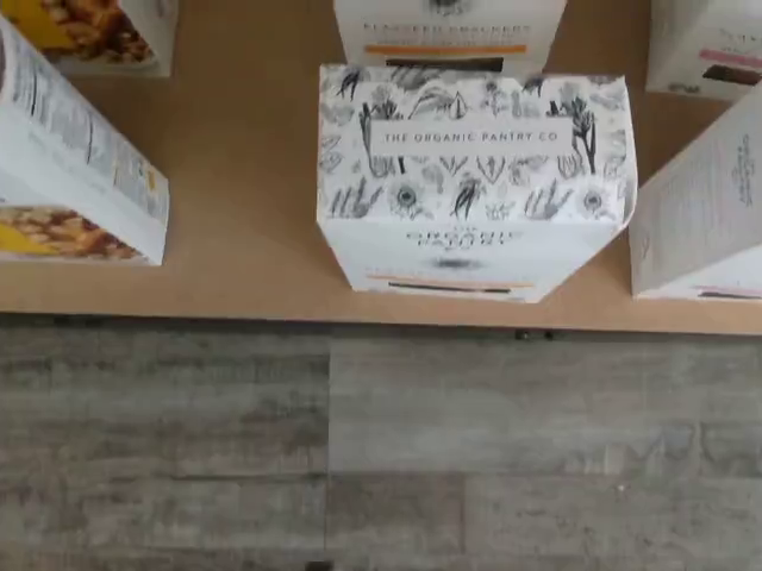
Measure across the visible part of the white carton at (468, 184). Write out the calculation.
Physical size: about 12.2 cm
Edge pixels: (318, 177), (635, 193)
Apparent size = sqrt((635 - 318)^2 + (193 - 177)^2) = 317 px
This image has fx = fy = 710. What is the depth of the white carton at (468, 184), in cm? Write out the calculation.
Distance from the camera = focal length * physical size / apparent size = 710 * 12.2 / 317 = 27.3 cm
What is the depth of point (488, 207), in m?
0.277
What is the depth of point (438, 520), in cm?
50.5
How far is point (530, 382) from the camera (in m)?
0.519
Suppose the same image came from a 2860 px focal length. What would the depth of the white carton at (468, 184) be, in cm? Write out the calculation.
Distance from the camera = focal length * physical size / apparent size = 2860 * 12.2 / 317 = 110.1 cm
